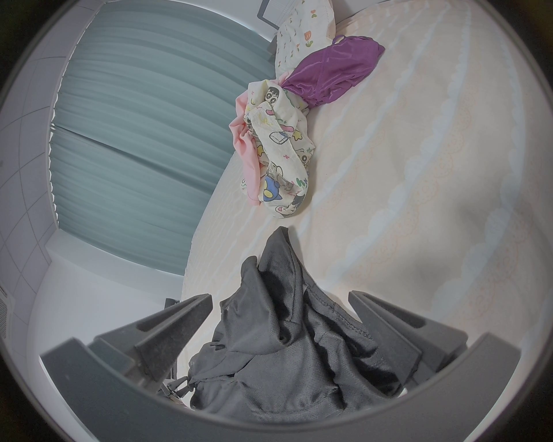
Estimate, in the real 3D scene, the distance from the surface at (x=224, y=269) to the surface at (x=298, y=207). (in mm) It comes to 277 millimeters.
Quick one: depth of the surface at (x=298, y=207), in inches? That's 8.1 inches.
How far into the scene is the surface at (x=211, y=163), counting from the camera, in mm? Approximately 1423 millimeters.
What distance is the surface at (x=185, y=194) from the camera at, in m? 1.533 meters, roughly.
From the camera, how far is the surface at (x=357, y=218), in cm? Roughly 13.0 centimeters from the viewpoint.
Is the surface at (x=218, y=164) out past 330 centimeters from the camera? nope
